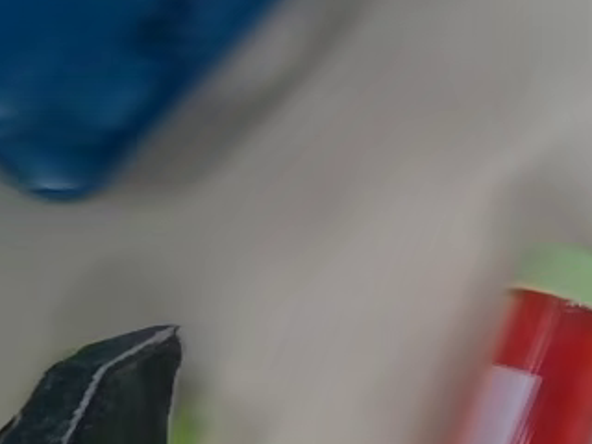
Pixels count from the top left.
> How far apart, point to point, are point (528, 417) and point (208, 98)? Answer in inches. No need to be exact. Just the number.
4
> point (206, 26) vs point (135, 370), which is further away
point (206, 26)
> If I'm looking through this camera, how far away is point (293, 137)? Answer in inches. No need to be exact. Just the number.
7
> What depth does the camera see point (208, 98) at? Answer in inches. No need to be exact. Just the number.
7
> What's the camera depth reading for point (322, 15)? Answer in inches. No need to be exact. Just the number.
8
